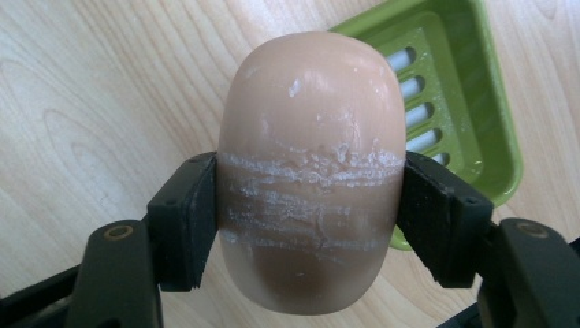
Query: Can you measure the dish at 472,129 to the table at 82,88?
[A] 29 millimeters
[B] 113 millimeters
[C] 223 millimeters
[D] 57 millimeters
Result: C
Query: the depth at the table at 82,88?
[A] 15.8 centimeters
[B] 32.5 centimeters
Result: A
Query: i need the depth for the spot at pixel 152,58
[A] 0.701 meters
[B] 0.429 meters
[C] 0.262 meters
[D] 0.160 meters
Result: D
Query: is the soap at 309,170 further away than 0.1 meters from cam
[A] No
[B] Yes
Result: A
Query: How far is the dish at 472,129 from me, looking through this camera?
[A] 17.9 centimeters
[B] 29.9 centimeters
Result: A
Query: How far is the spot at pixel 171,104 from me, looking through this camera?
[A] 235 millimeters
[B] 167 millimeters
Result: B
